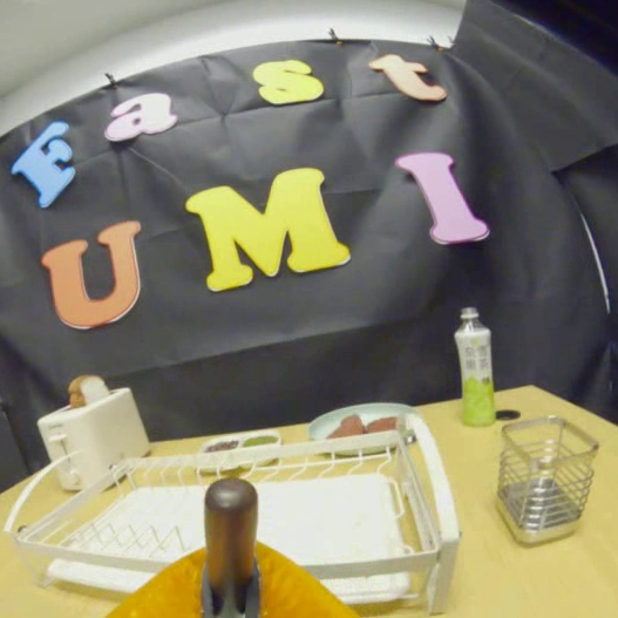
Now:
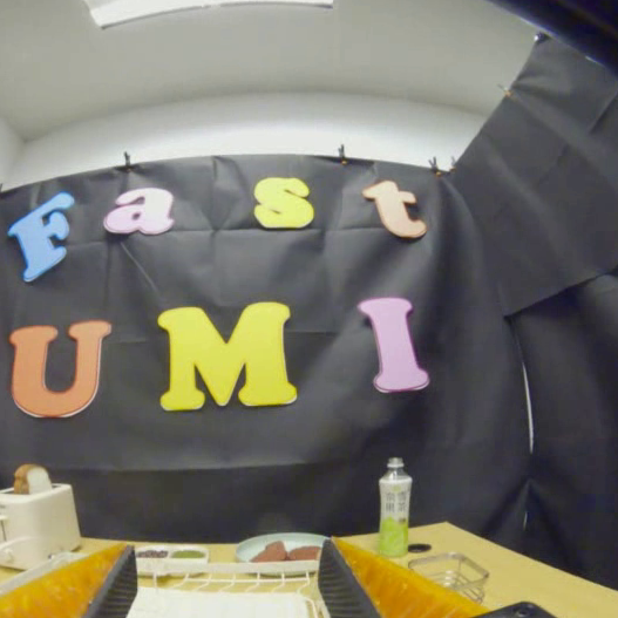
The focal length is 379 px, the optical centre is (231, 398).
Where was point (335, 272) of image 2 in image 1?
[362, 135]
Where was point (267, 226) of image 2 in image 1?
[277, 103]
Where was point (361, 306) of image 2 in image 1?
[399, 163]
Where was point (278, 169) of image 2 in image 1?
[272, 55]
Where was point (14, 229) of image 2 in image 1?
[16, 166]
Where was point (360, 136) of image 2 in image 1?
[347, 23]
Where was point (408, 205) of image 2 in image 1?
[420, 74]
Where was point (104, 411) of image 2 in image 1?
[152, 305]
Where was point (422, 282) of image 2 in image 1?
[457, 139]
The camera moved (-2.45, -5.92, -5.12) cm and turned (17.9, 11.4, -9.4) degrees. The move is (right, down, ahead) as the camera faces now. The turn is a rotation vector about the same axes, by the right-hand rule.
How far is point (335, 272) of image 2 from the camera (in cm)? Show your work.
Same point in image 1: (362, 135)
Lens distortion: too large to triangulate
Depth ≈ 106.3 cm
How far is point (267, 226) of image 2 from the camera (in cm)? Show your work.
Same point in image 1: (277, 103)
Lens distortion: too large to triangulate
Depth ≈ 108.9 cm
